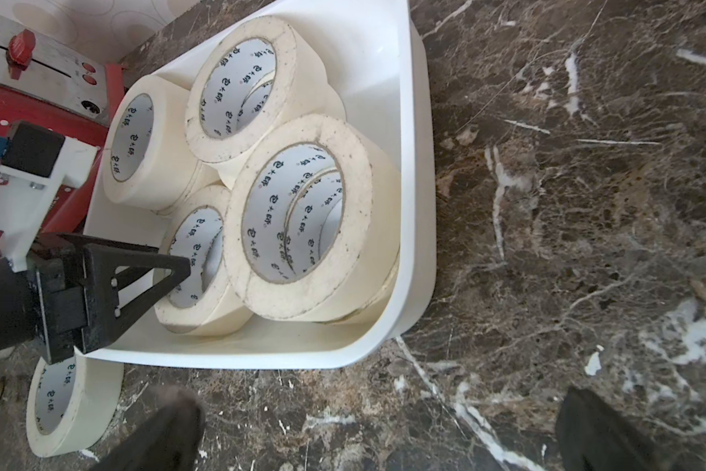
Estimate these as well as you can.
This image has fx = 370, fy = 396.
Input: Relative to my gripper, is the roll near (280,77) on the left or the right?
Output: left
Input: Robot, how far are your fingertips from the tape near (54,432)? (Unit: centimeters) Number only.
Output: 44.7
Input: I'm the arm. In my wrist camera, how far is the roll near (280,77) above or below where I'm pointing? (Unit: centimeters) Number only. Count up as positive.
Output: +4.2
Input: From this vantage point, how far off is the roll near (280,77)? (Unit: centimeters) Number only.
Output: 26.1
